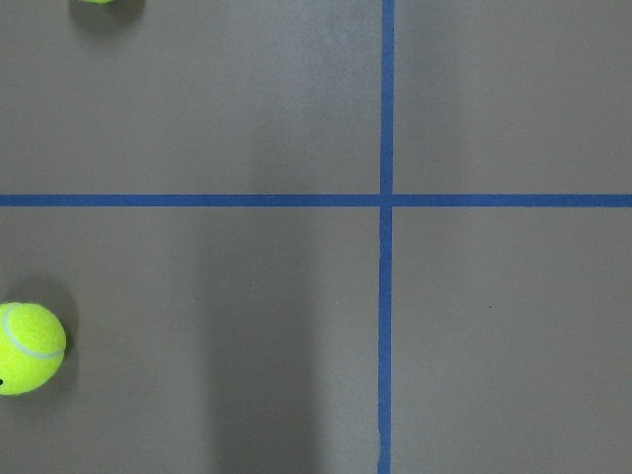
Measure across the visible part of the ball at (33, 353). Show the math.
Actual size ≈ 6.3 cm
Edges: (33, 303), (33, 389)
Size in pixels = 389 - 303 = 86 px
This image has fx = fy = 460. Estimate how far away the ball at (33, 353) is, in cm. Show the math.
Distance from the camera = focal length × actual size / size in pixels = 460 × 6.3 / 86 = 33.7 cm
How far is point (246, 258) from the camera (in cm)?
37.4
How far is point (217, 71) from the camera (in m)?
0.382
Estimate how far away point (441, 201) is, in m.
0.365
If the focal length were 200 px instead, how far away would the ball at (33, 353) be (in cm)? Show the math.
Distance from the camera = focal length × actual size / size in pixels = 200 × 6.3 / 86 = 14.7 cm
